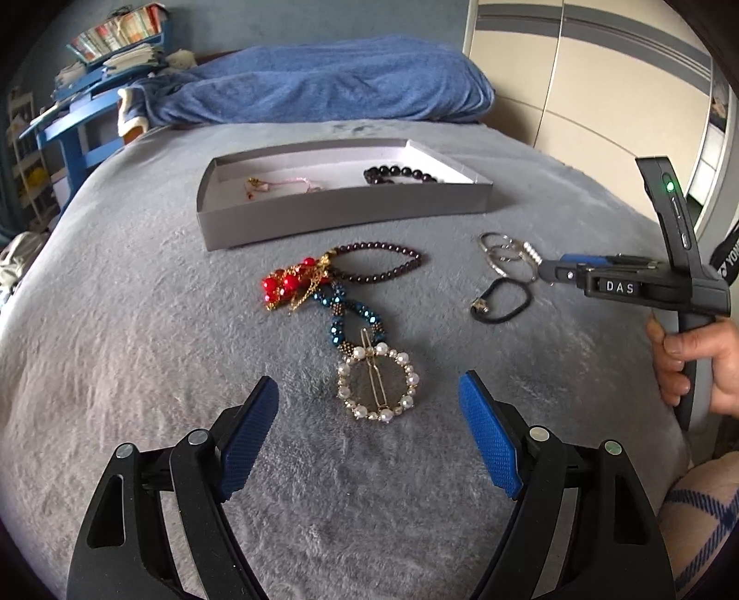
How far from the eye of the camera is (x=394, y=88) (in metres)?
0.79

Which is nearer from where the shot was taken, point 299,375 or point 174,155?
point 299,375

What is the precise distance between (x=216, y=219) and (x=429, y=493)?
215 millimetres

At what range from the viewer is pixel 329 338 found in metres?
0.16

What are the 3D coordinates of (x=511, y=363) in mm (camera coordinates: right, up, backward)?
(83, -35, -150)

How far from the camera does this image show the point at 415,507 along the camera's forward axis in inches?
3.71

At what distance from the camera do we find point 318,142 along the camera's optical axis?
340 millimetres

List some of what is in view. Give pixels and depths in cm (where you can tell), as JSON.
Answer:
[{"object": "blue towel", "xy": [324, 88], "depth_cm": 73.0}, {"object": "pearl ring", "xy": [377, 386]}, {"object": "grey blanket", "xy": [139, 369], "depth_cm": 12.4}]

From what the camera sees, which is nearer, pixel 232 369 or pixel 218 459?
pixel 218 459

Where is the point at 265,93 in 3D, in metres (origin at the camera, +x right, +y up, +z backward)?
(-0.339, 0.692, -0.698)

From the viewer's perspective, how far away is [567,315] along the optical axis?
18.5 centimetres

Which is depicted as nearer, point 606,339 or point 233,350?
point 233,350

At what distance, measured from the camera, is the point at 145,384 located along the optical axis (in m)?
0.12

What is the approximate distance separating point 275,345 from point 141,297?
123 mm

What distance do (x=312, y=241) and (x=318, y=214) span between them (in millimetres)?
22

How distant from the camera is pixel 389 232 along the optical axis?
9.45 inches

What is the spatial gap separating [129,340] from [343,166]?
33.3 centimetres

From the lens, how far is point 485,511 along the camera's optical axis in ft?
0.30
